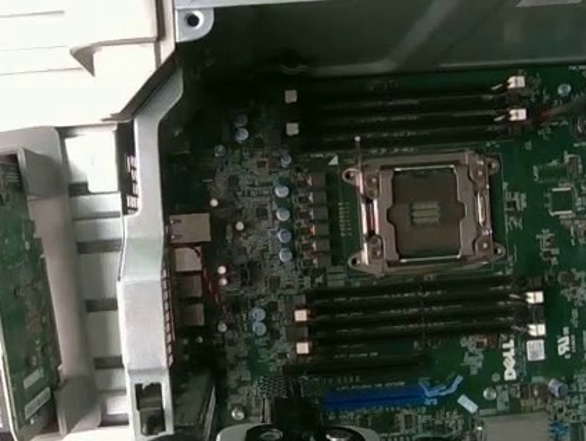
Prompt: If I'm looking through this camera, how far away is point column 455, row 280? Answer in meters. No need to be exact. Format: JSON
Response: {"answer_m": 0.36}

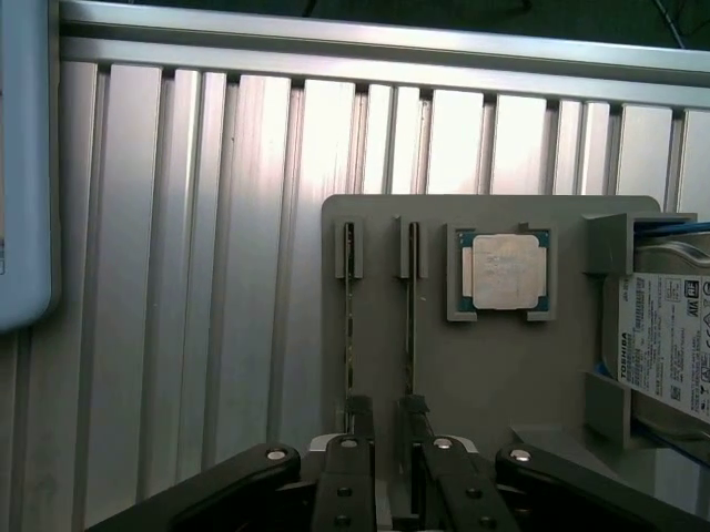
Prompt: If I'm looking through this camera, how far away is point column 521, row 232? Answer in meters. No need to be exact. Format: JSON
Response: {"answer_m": 0.26}

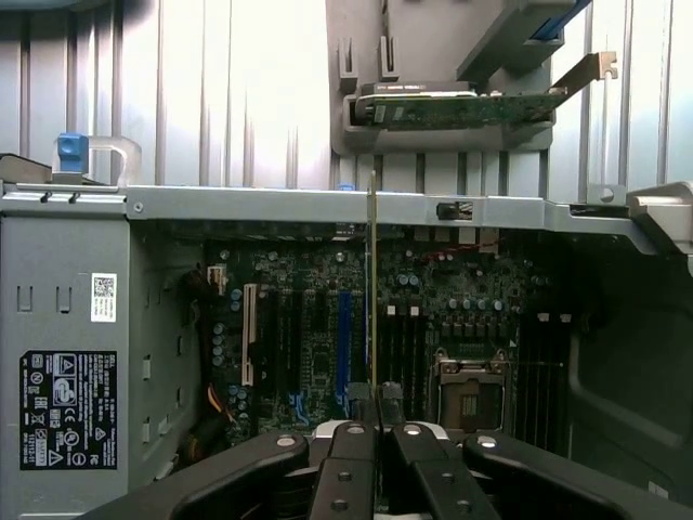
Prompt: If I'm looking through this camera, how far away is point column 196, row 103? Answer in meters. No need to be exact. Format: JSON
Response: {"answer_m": 0.38}

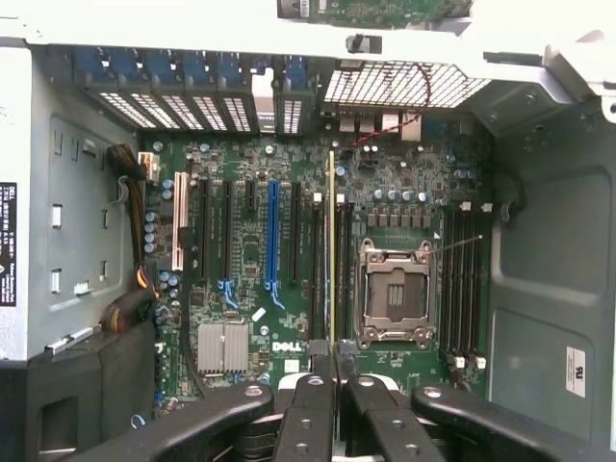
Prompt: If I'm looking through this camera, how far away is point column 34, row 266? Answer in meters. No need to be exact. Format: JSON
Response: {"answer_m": 0.20}

